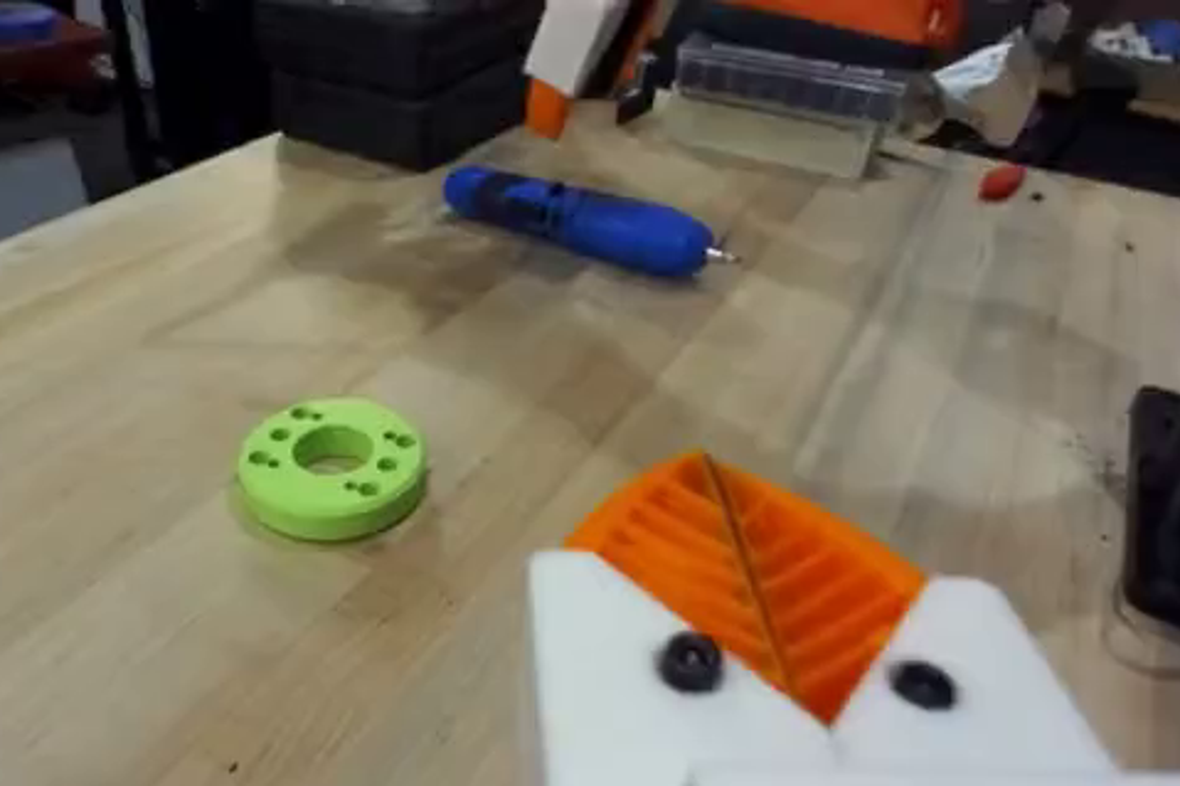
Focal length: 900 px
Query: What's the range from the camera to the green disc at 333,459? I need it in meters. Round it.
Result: around 0.45 meters
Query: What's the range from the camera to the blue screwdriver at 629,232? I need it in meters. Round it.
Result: around 0.61 meters
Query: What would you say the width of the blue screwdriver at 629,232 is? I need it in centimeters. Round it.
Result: around 4 centimeters
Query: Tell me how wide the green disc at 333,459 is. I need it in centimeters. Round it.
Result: around 9 centimeters
